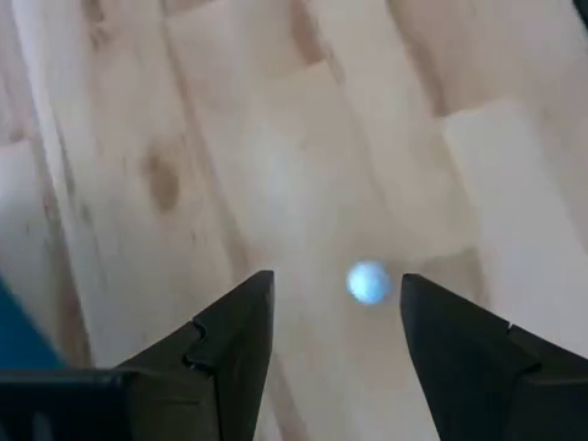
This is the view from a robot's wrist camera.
[INFO] closer to viewer the point at (305, 392) vs the point at (80, 174): the point at (305, 392)
[INFO] the point at (557, 28) distance to camera: 21 centimeters
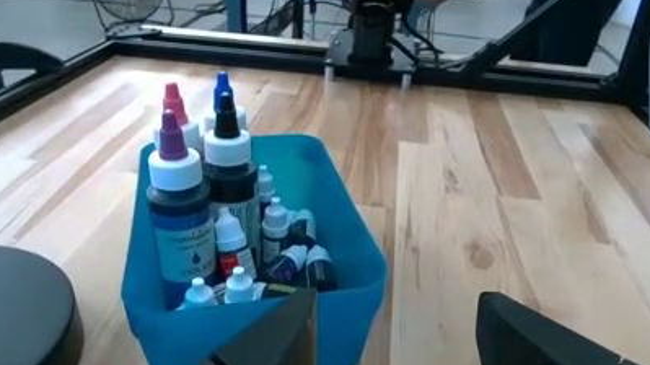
[INFO] closer to viewer the point at (412, 325) vs the point at (469, 127): the point at (412, 325)
[INFO] the point at (96, 290) distance to camera: 34 centimeters
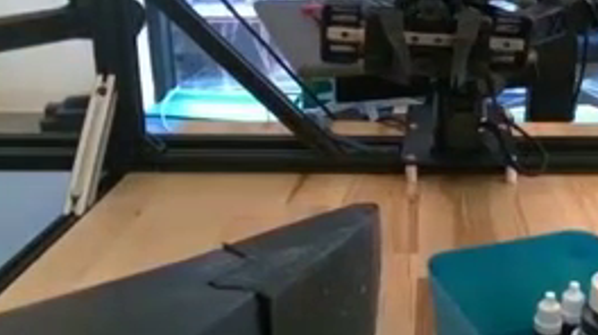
[INFO] closer to viewer the point at (567, 281) vs the point at (94, 93): the point at (567, 281)
[INFO] the point at (130, 16) distance to camera: 78 centimeters
